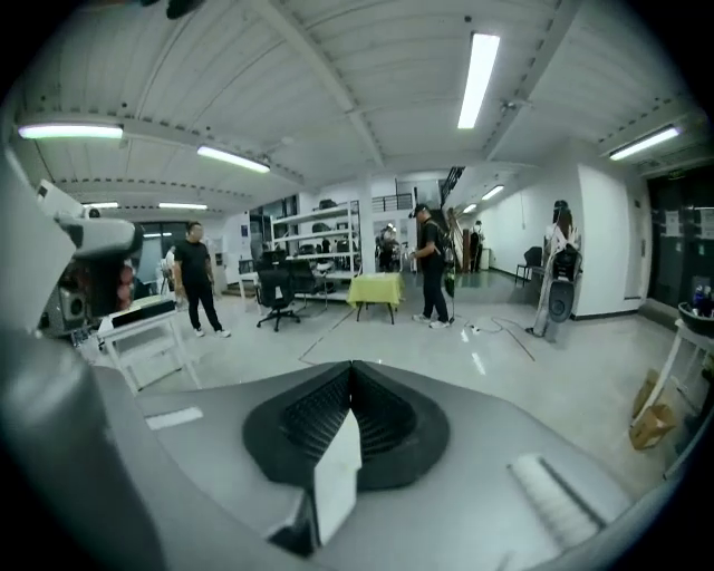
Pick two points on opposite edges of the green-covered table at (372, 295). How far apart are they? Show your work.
Real span ≈ 75.5 cm
Edge pixels: (349, 293), (400, 298)
Span in the image = √((400 − 349)² + (298 − 293)²) = 51 px
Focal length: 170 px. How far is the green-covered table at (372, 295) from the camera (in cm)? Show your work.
Depth = focal length × real span / span in the image = 170 × 75.5 / 51 = 251.7 cm
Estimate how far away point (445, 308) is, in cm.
223.7
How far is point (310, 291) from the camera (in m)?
2.97
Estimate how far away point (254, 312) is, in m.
3.27
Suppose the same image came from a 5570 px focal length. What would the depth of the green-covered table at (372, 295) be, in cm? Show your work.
Depth = focal length × real span / span in the image = 5570 × 75.5 / 51 = 8245.8 cm
